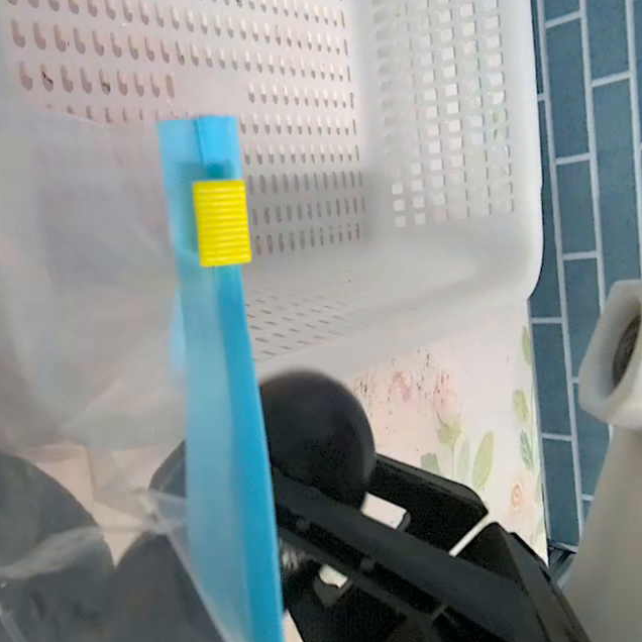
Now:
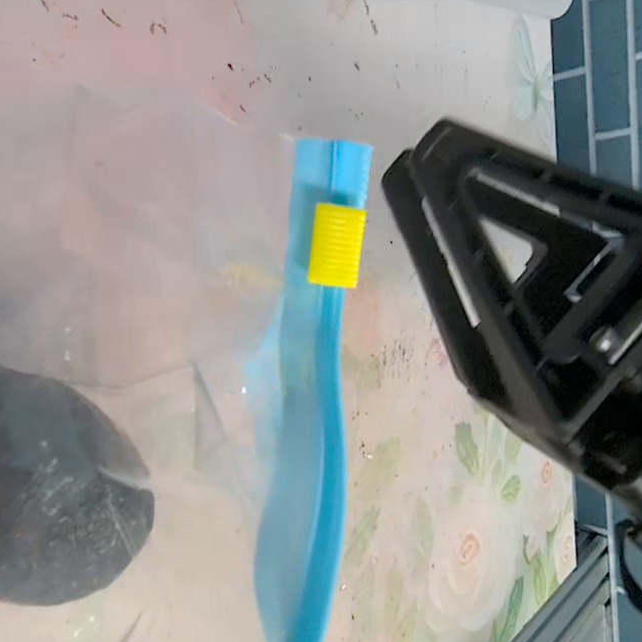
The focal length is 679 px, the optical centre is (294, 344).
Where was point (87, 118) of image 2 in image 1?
[29, 181]
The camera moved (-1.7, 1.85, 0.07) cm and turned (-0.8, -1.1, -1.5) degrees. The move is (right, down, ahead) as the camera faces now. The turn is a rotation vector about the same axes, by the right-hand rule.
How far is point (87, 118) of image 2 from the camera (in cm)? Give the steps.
Same point in image 1: (29, 181)
Lens distortion: small, but non-square pixels can throw off triangulation
Depth by eye ≈ 29.3 cm
